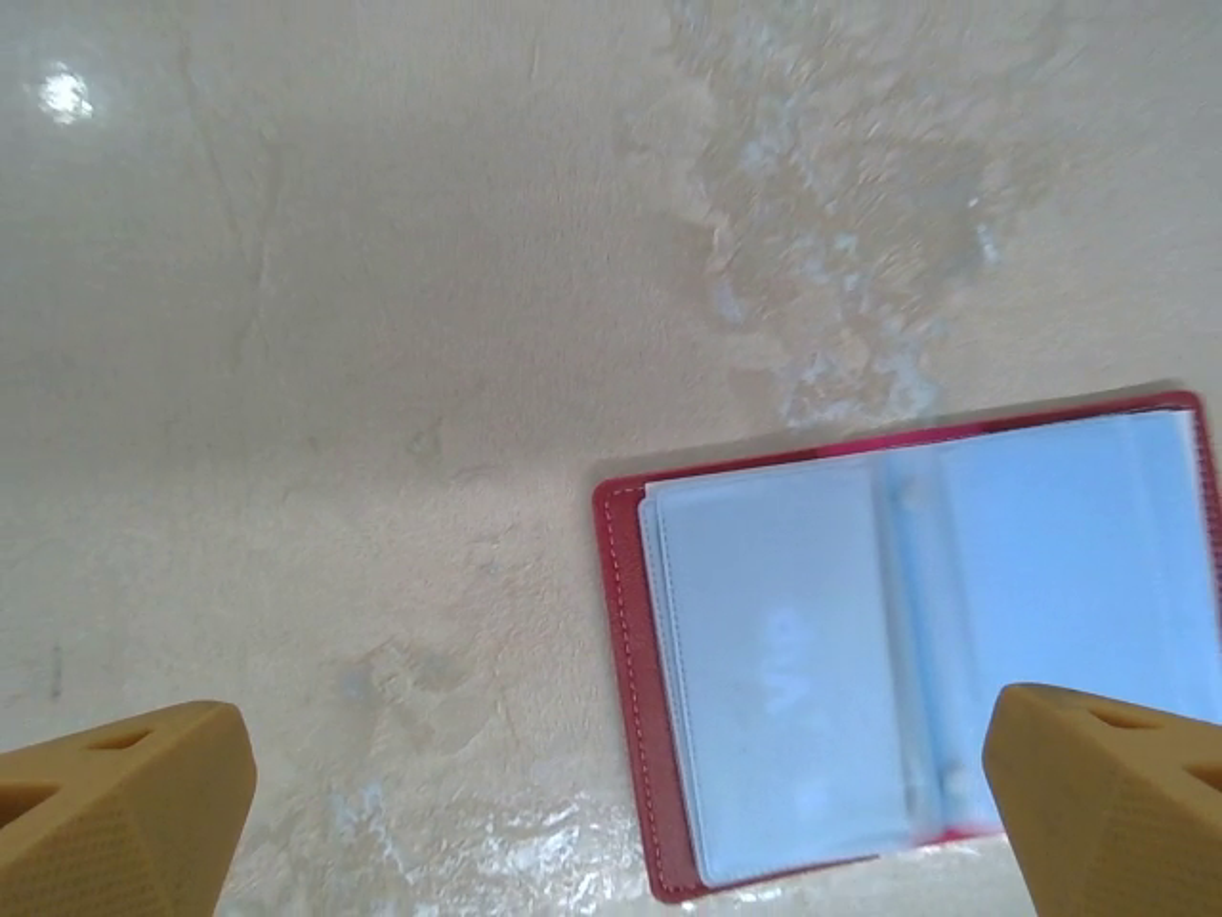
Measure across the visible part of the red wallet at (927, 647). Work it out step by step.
Physical size ≈ 10.6 cm
Edge pixels: (891, 432), (960, 839)
Size in pixels = √((960 - 891)² + (839 - 432)²) = 413 px
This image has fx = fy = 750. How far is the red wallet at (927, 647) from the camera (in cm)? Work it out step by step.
Depth = focal length · physical size / size in pixels = 750 · 10.6 / 413 = 19.2 cm
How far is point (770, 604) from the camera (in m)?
0.186
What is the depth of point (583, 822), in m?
0.186
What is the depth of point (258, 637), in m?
0.184
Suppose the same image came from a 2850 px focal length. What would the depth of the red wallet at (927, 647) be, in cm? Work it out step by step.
Depth = focal length · physical size / size in pixels = 2850 · 10.6 / 413 = 73.1 cm
